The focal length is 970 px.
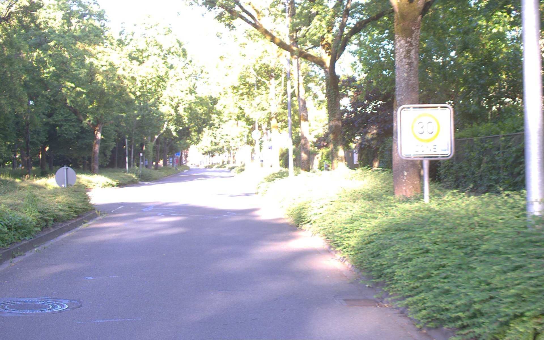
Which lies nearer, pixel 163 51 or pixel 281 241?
pixel 281 241

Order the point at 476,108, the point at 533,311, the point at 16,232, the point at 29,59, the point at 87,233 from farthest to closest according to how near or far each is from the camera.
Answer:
1. the point at 29,59
2. the point at 476,108
3. the point at 87,233
4. the point at 16,232
5. the point at 533,311

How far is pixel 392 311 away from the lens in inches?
390

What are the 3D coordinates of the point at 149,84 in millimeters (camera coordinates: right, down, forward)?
(-7922, -5351, 63888)

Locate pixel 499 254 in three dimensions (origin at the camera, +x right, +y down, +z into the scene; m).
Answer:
(1.71, 0.65, 7.25)

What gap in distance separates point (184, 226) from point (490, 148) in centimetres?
927

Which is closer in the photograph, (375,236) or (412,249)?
(412,249)

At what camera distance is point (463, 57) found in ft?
111

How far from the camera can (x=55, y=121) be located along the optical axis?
73565 mm

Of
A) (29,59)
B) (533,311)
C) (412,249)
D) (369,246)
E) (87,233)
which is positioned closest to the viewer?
(533,311)

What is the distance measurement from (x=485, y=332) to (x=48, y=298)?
5768mm

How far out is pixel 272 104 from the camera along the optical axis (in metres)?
58.2

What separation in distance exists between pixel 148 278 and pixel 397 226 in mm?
3320

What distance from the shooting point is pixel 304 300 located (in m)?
10.8

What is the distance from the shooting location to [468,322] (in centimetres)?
721

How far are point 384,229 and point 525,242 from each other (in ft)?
14.8

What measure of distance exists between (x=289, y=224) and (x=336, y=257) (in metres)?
7.97

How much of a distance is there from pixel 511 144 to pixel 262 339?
17.2 meters

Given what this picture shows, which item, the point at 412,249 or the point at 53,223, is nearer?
the point at 412,249

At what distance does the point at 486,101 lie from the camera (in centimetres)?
3197

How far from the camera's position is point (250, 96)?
7255 cm

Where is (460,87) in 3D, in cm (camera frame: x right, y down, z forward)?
(734, -304, 3737)

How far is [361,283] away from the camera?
1183cm
